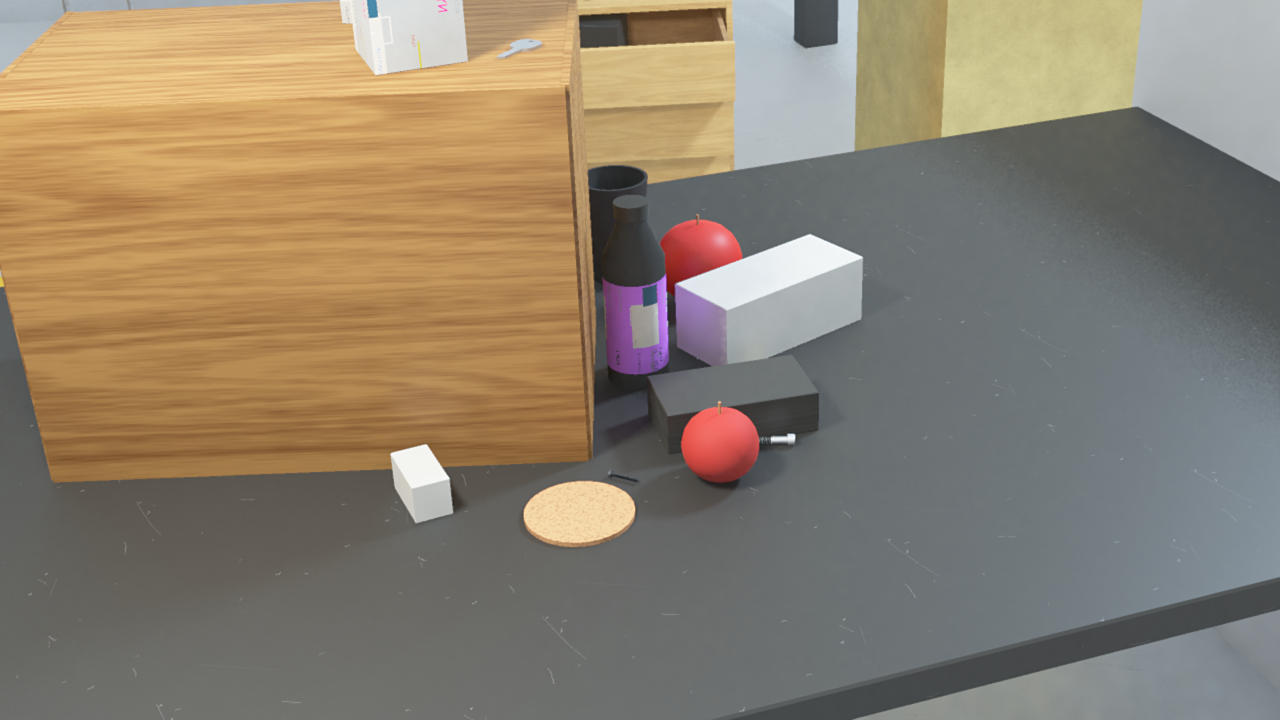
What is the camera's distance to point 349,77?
4.007 ft

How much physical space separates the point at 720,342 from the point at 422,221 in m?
0.33

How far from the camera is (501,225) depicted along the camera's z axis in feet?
4.04

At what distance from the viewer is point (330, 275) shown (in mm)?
1249

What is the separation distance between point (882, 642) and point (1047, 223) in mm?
746

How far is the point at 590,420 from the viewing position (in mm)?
1328

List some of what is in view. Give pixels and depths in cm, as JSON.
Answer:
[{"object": "block", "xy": [421, 483], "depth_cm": 124.6}, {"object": "bottle", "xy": [634, 297], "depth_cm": 139.1}]

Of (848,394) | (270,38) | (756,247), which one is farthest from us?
(756,247)

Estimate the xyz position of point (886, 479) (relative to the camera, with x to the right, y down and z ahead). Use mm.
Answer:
(194, 94, 1287)

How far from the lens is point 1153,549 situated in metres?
1.19

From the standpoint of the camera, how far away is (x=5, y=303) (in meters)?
1.64

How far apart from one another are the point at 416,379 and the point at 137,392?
0.728 ft

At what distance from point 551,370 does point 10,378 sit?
1.801 feet

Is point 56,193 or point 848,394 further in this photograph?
point 848,394

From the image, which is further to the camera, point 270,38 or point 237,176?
point 270,38

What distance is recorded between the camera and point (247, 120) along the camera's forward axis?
1190 mm

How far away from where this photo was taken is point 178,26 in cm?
136.2

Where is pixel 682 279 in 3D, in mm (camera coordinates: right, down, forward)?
(40, -76, 1541)
